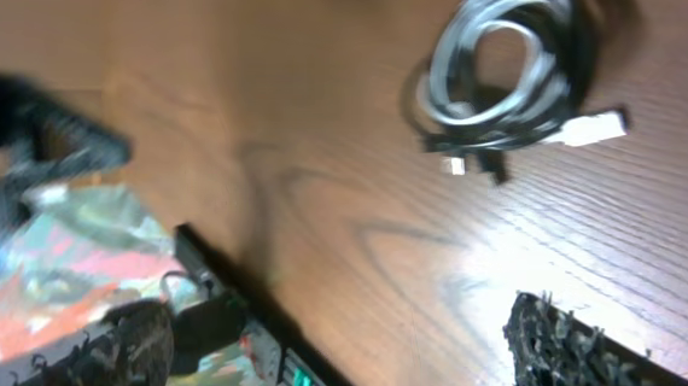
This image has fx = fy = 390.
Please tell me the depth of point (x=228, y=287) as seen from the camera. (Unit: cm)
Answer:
49.7 cm
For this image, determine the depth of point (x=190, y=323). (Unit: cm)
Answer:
44.4 cm
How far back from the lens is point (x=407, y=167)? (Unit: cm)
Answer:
30.1 cm
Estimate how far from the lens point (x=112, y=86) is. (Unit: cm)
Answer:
78.6 cm
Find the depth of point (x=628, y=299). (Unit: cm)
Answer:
21.3 cm
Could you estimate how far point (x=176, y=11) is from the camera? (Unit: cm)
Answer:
53.0 cm
